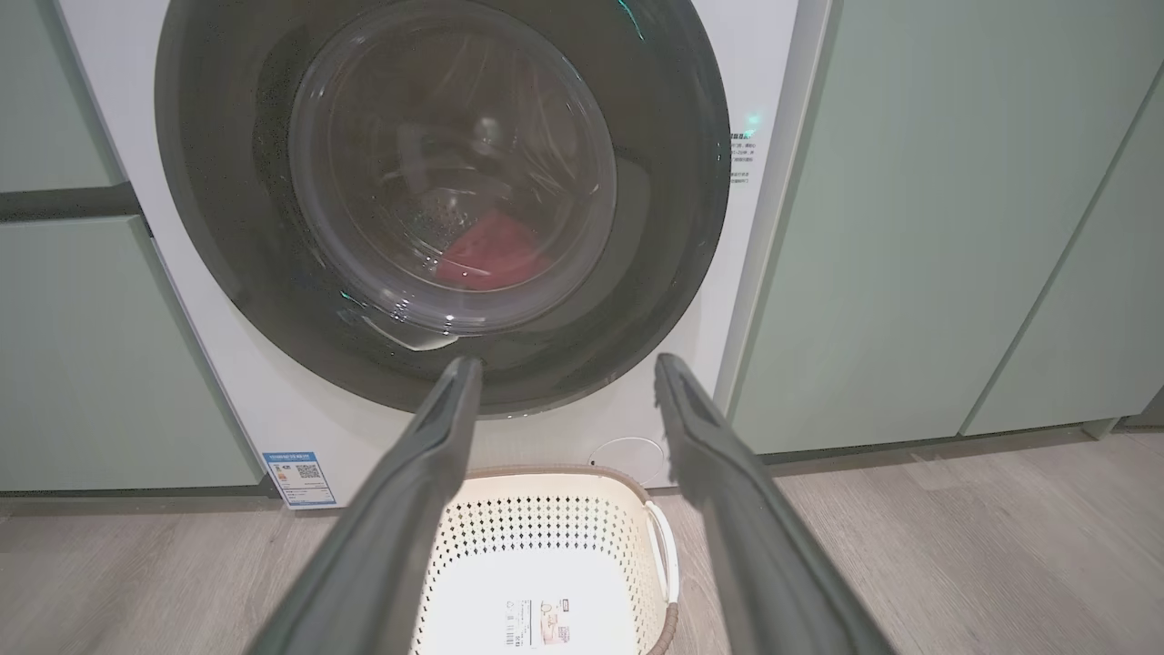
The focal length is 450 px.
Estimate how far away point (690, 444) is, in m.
0.081
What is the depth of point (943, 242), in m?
0.511
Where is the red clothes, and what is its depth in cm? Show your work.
Pixel: (490, 255)
Opposite edges: (466, 232), (510, 283)
Span in the image = sqrt((510 - 466)**2 + (283 - 232)**2) = 67 px
Physical span ~ 7.2 cm
Distance = focal length * physical span / span in the image = 450 * 7.2 / 67 = 48.4 cm
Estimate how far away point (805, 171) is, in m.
0.446
